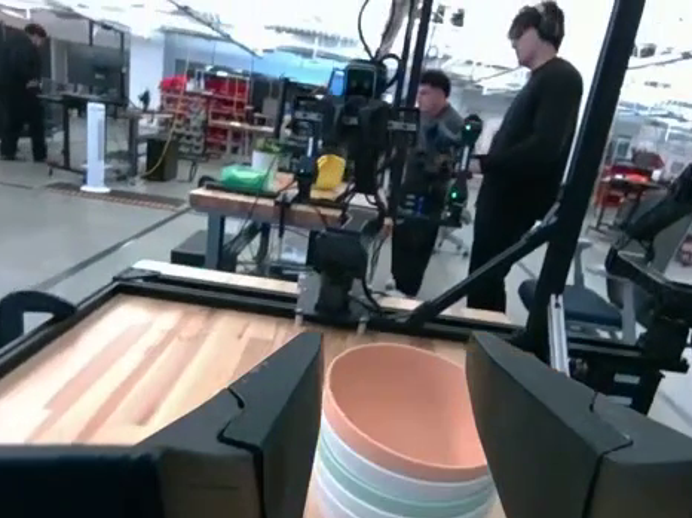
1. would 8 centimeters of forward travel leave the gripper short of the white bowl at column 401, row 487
Yep
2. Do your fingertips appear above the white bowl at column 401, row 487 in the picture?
Yep.
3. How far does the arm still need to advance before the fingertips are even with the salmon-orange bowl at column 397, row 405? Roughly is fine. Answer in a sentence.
For the fingertips to be even with the salmon-orange bowl at column 397, row 405, the arm must advance 27 centimeters.
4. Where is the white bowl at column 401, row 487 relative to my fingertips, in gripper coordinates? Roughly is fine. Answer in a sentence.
Measured from the fingertips in the gripper's own frame, the white bowl at column 401, row 487 lies 2 centimeters right, 19 centimeters down and 16 centimeters forward.
